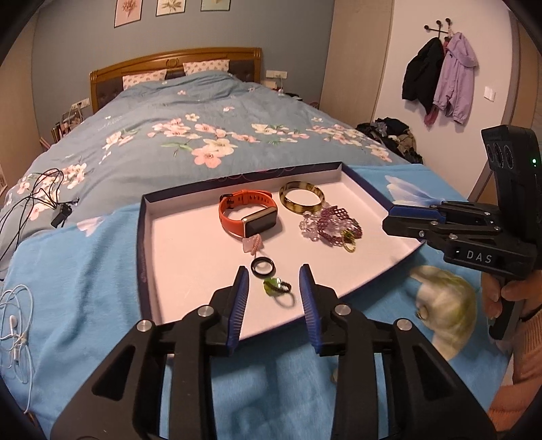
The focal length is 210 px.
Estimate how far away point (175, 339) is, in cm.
6.4
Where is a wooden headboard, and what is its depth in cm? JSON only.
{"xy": [245, 60], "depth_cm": 163.7}
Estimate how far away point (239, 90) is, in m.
1.43
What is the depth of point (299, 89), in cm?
217.5
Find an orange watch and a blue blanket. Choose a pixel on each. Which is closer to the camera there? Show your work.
Orange watch: pixel (262, 220), depth ≈ 21.6 cm
Blue blanket: pixel (275, 390), depth ≈ 11.3 cm
Comparison: 11.3 < 21.6
Closer: blue blanket
